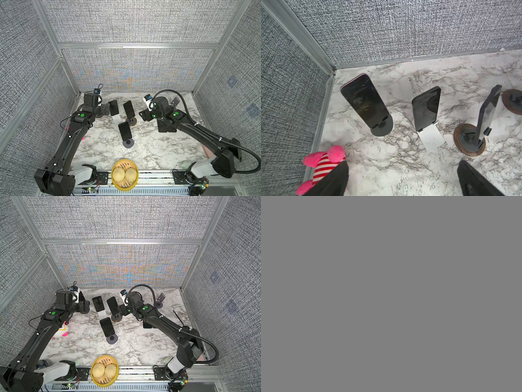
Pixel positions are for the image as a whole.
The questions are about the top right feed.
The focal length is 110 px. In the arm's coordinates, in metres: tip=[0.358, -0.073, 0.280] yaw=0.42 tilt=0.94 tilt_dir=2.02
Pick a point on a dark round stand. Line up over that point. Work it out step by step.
Dark round stand: at (382, 129)
Where the gripper would land: (405, 166)
Error right in the image ≈ -0.080 m
Error up in the image ≈ 0.106 m
Image right, in the arm's axes = (cos(yaw), sin(yaw)) = (cos(0.42), sin(0.42)) = (0.913, 0.408)
Image up, in the arm's axes = (-sin(yaw), cos(yaw)) = (-0.408, 0.913)
Move = error right · image right + error up · image up = -0.080 · (0.913, 0.408) + 0.106 · (-0.408, 0.913) = (-0.116, 0.064) m
Goal = tip + move = (0.358, -0.073) + (-0.116, 0.064) = (0.242, -0.009) m
Distance to move = √((-0.116)² + 0.064²) = 0.132 m
Lined up to begin with (within 0.02 m)? 0.132 ≥ 0.02, so no
